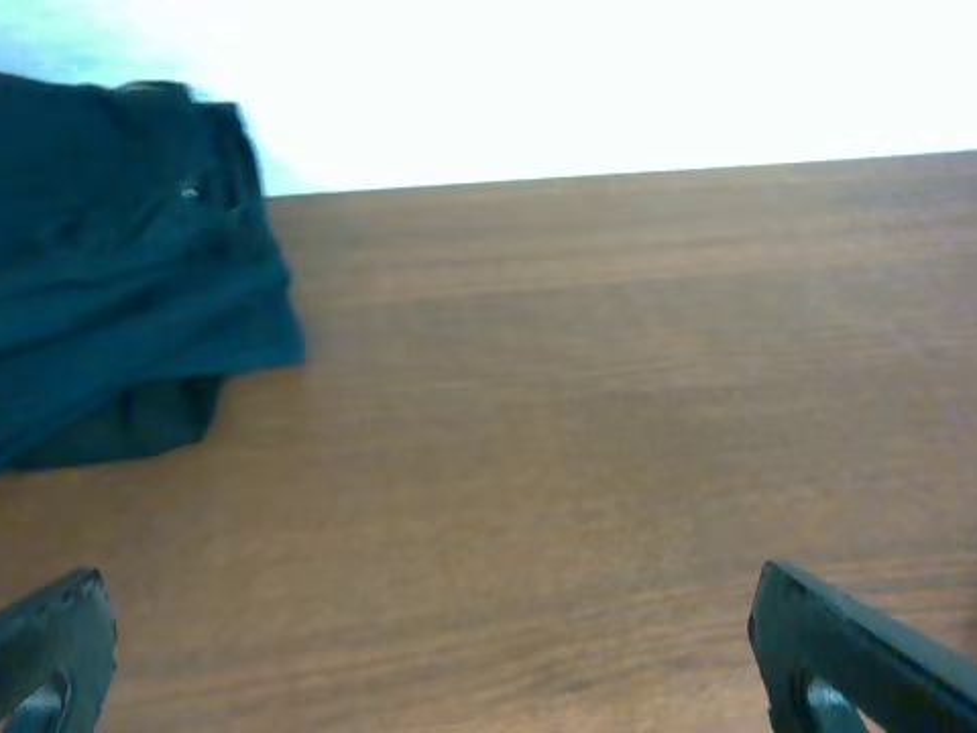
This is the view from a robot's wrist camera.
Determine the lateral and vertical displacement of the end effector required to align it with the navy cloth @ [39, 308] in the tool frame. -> left: 8.5 in, down: 2.2 in
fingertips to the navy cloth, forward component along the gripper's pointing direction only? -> 10.4 in
